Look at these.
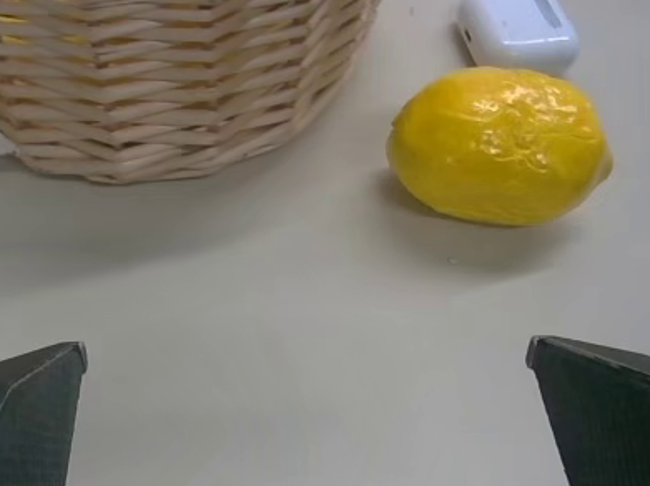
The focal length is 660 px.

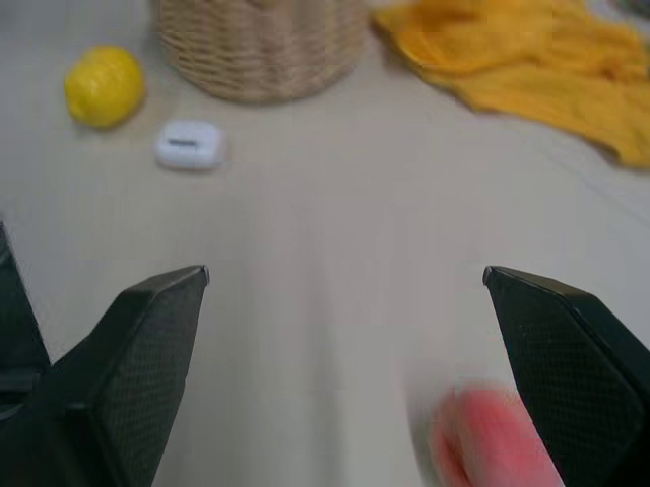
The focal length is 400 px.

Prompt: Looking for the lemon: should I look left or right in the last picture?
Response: left

